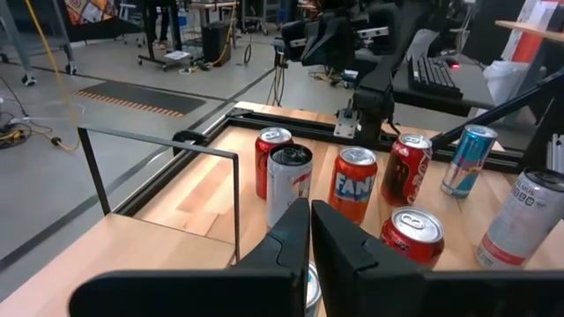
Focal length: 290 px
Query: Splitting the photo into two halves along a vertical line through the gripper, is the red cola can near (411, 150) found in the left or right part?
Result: right
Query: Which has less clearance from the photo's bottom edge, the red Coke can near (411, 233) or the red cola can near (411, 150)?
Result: the red Coke can
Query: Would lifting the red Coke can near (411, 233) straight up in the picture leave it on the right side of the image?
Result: yes
